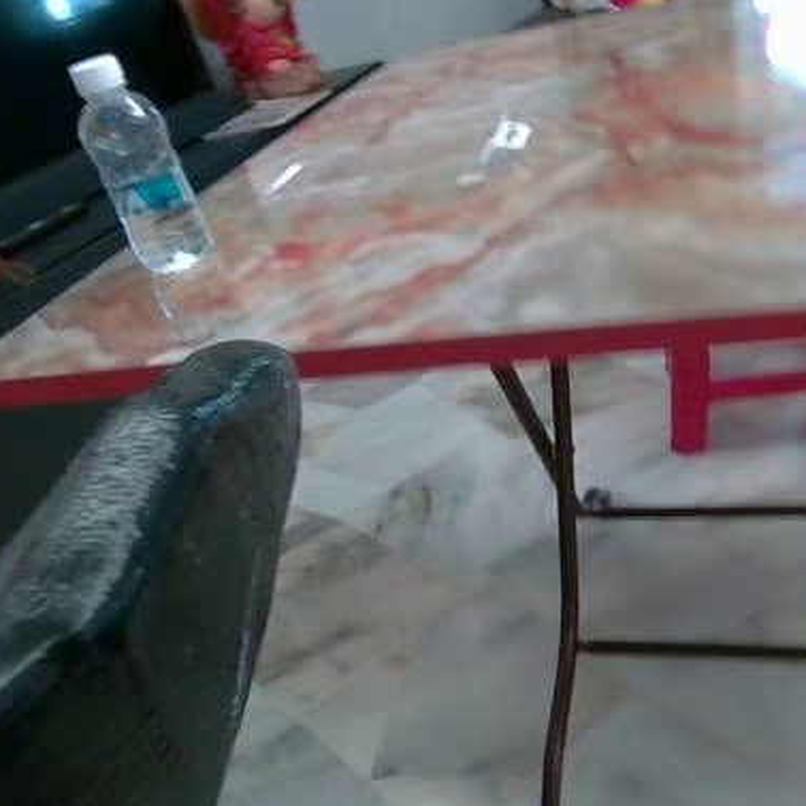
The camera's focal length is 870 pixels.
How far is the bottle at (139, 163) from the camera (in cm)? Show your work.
Physical size ~ 4.8 cm
Edge pixels: (104, 180), (171, 148)
Apparent size = sqrt((171 - 104)**2 + (180 - 148)**2) = 74 px
Distance = focal length * physical size / apparent size = 870 * 4.8 / 74 = 56.4 cm
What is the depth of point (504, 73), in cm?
87.1
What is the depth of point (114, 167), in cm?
54.3
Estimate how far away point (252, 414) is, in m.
0.08
